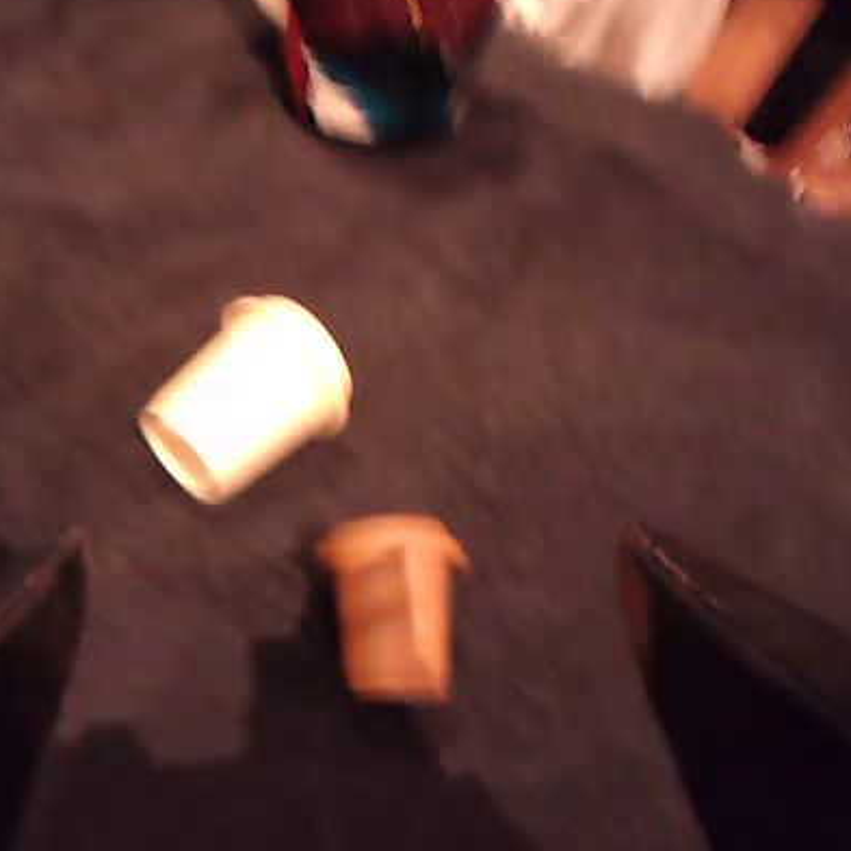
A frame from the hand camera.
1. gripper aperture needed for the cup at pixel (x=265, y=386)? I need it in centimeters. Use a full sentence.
The real-world width of the cup at pixel (x=265, y=386) is close to 3.4cm.
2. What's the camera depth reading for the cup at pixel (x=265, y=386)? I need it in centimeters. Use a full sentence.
The picture puts the cup at pixel (x=265, y=386) at a depth of 23.0cm.
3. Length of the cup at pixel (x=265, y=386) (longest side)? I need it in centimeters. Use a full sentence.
Based on the photo, the length of the cup at pixel (x=265, y=386) is estimated at 5.1cm.
